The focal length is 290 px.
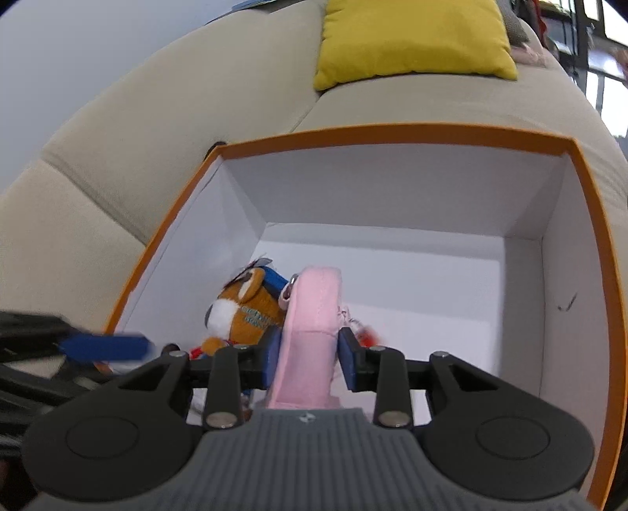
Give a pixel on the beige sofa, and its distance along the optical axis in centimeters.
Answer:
(117, 137), 30.8 centimeters

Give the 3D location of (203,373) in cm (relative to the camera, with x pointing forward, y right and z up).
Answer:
(8.4, -3.3, -3.3)

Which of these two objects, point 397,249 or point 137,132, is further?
point 137,132

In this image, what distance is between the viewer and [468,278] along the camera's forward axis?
8.26 inches

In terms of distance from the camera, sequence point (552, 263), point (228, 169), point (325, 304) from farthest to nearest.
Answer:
point (228, 169) > point (552, 263) > point (325, 304)

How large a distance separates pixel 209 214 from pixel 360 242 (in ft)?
0.456

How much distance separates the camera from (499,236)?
21.3cm

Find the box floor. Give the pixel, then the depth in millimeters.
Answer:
[431, 298], 214 millimeters

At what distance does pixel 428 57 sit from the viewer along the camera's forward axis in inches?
16.17

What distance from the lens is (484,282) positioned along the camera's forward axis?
20.2 centimetres

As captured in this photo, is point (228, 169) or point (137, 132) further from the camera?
point (137, 132)

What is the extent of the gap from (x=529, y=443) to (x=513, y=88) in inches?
21.71

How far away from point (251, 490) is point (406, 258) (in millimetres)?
228

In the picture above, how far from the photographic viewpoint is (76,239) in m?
0.272

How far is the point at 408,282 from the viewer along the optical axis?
22.9 cm

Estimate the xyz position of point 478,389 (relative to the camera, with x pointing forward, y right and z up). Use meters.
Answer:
(0.068, 0.048, -0.034)

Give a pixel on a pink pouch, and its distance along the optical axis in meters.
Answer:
(309, 334), 0.130 meters

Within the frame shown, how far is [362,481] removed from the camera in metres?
0.041

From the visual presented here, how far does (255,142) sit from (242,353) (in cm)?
18.2

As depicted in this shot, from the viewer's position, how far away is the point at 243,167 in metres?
0.250

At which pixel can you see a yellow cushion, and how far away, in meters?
(412, 35), 0.409 meters
